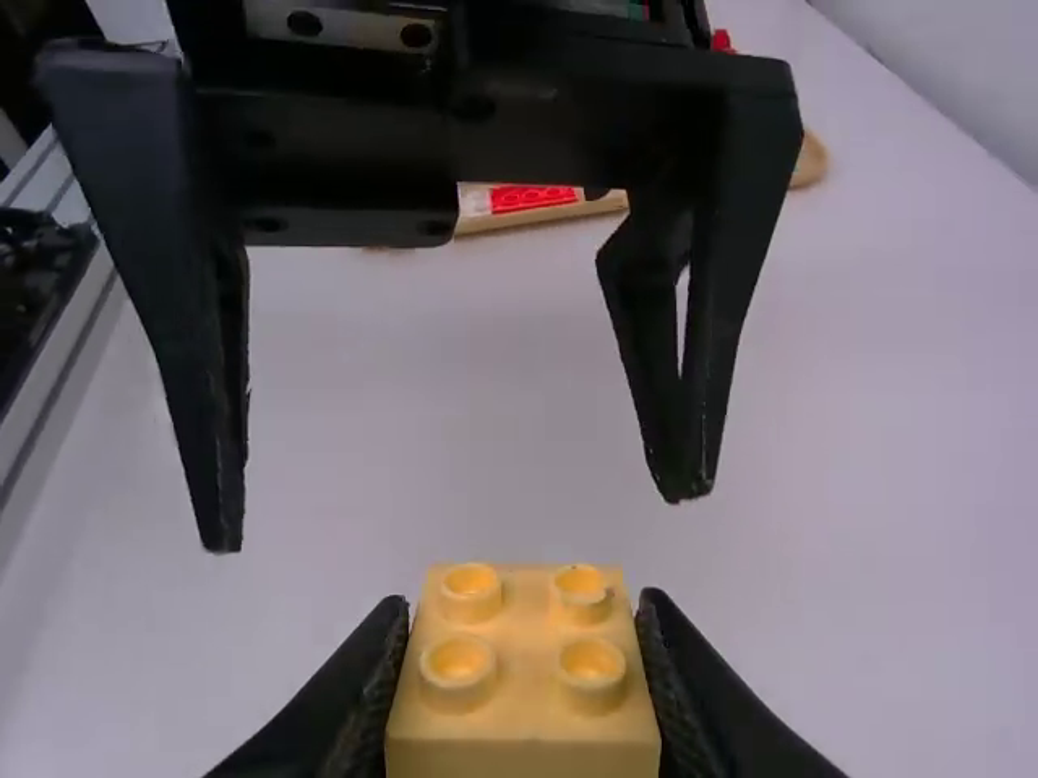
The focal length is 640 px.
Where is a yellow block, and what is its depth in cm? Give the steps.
Position in the image: (524, 684)
Edges: (403, 671), (643, 671)
Apparent size = 643 - 403 = 240 px
Actual size ≈ 3.0 cm
Depth = focal length * actual size / apparent size = 640 * 3.0 / 240 = 8.0 cm
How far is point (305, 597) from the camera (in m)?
0.297
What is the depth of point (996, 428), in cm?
32.4
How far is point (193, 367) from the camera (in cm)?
9.9
